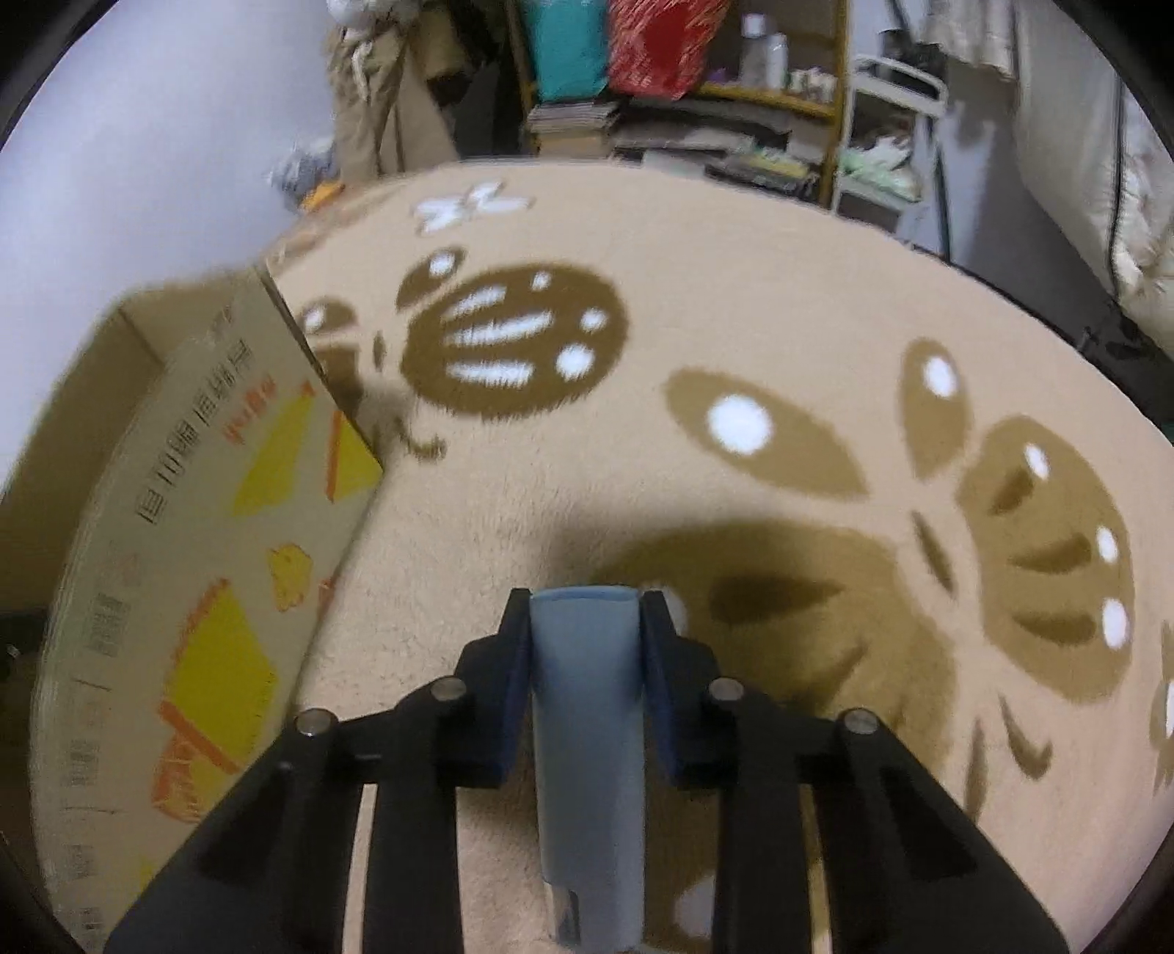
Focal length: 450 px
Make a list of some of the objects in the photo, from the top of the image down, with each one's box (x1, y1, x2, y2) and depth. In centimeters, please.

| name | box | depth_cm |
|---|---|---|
| stack of books | [527, 101, 619, 159] | 79.0 |
| cardboard box | [538, 131, 611, 159] | 82.5 |

